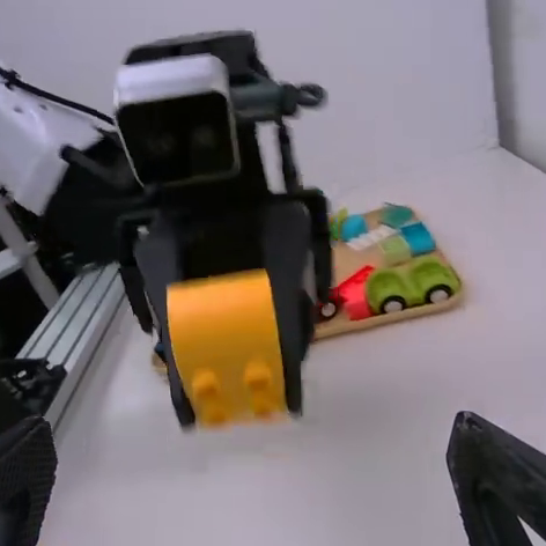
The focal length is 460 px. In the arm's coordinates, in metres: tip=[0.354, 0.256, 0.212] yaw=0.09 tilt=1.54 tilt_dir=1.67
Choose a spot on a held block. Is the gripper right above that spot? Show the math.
Held block: pixel (224, 348)
Where the gripper would land: below the picture
Offset right in the picture ~ -0.009 m
Offset up in the picture ~ 0.042 m
Picture right, in the arm's axes = (cos(yaw), sin(yaw)) = (cos(0.09), sin(0.09)) = (0.996, 0.090)
Picture up, in the arm's axes = (-sin(yaw), cos(yaw)) = (-0.090, 0.996)
Move = offset right * picture right + offset up * picture up = -0.009 * (0.996, 0.090) + 0.042 * (-0.090, 0.996) = (-0.013, 0.041) m
Goal = tip + move = (0.354, 0.256) + (-0.013, 0.041) = (0.341, 0.297) m
Distance to move = sqrt((-0.013)**2 + 0.041**2) = 0.043 m
Lined up (within 0.02 m)? 0.043 >= 0.02, so no
